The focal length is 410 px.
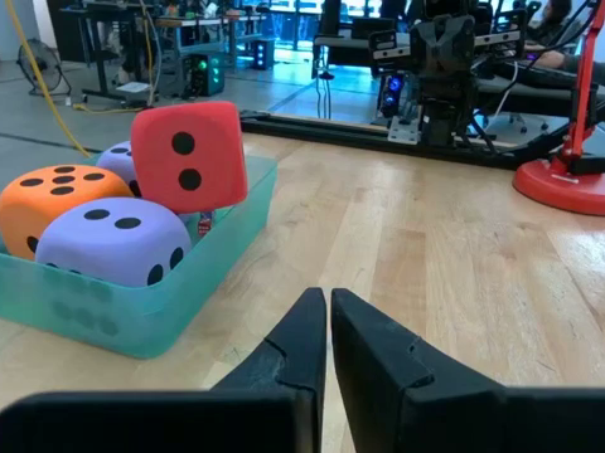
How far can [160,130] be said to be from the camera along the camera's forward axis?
289mm

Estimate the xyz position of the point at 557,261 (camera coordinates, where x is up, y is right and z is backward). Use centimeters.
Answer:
(-3.6, 26.6, -43.2)

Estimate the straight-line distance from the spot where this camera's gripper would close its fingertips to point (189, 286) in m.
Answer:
0.199

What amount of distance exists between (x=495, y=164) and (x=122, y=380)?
2.121 feet

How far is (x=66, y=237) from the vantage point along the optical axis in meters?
0.247

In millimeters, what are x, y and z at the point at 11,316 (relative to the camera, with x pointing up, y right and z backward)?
(-66, -212, -286)

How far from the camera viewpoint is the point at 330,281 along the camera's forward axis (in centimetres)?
36.9

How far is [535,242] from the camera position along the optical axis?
468mm

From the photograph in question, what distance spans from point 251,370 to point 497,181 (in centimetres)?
65.0

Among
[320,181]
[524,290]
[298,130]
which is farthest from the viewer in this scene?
[298,130]

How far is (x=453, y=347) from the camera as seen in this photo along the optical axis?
1.006 ft

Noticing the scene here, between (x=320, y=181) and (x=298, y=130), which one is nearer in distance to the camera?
(x=320, y=181)

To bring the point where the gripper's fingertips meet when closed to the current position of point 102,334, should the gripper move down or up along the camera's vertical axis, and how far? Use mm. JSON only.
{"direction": "down", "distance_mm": 52}

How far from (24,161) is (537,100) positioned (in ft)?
9.536

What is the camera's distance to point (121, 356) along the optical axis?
272 millimetres

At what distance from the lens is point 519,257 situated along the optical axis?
43.4 centimetres

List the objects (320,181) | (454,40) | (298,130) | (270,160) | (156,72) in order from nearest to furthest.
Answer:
(270,160) < (454,40) < (320,181) < (298,130) < (156,72)

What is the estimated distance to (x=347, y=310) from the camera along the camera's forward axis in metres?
0.090

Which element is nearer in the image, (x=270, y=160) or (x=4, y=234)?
(x=4, y=234)

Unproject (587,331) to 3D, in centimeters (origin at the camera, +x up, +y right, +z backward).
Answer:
(-8.6, 23.2, -33.7)

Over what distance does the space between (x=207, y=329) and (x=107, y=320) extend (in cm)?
7.4

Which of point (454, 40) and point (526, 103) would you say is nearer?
point (454, 40)

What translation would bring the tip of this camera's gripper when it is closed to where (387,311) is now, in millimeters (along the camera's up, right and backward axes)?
(-50, 63, -228)

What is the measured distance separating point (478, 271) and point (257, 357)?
0.383 m

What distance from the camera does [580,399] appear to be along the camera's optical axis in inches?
1.39

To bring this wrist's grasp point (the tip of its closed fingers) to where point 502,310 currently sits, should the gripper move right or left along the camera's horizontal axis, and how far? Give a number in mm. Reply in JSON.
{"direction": "right", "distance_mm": 164}

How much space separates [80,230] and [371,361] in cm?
23.8
